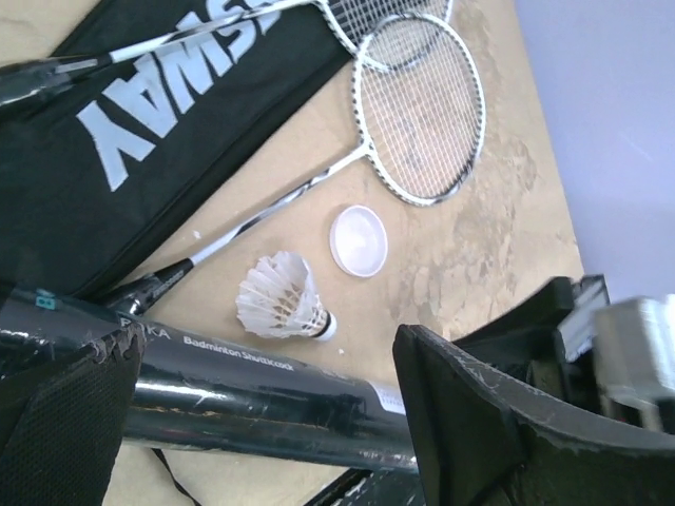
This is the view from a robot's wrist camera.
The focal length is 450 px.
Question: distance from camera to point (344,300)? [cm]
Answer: It's 41.3 cm away.

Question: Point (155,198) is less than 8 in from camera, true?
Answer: Nope

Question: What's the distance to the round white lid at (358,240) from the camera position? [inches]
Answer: 16.9 in or so.

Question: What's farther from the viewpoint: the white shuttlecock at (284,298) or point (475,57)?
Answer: I think point (475,57).

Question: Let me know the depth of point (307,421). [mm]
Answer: I'd estimate 272 mm.

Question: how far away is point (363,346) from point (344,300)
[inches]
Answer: Close to 1.8 in.

